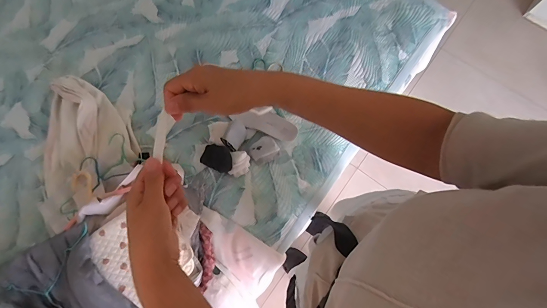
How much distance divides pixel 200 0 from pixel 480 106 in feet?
4.763

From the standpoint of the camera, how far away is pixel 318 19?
1115mm

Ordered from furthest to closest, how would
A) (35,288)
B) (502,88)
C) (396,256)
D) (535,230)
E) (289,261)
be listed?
1. (502,88)
2. (289,261)
3. (35,288)
4. (396,256)
5. (535,230)

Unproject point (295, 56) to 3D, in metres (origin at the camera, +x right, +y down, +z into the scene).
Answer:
(0.080, -0.362, 1.143)

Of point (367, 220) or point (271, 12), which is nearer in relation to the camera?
point (367, 220)

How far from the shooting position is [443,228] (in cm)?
24.7

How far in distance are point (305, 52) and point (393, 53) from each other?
0.309m

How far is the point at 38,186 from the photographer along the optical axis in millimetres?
975

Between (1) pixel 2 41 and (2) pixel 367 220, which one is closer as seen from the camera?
(2) pixel 367 220

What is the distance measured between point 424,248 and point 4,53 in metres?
1.441

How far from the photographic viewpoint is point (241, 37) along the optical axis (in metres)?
1.124

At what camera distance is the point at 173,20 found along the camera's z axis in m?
1.128

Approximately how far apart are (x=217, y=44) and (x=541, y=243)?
110.5cm

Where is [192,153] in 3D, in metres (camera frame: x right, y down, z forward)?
(-0.264, -0.002, 0.989)

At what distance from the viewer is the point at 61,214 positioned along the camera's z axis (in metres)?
0.882

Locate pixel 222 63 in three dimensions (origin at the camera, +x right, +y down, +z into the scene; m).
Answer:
(-0.186, -0.324, 1.092)

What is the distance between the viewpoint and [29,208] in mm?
947

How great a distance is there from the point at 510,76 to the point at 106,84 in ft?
5.865

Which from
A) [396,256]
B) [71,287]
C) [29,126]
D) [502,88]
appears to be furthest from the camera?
[502,88]

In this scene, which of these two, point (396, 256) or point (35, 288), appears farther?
point (35, 288)

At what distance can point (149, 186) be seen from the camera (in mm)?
326

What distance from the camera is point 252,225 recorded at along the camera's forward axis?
37.34 inches

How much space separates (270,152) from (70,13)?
0.962m
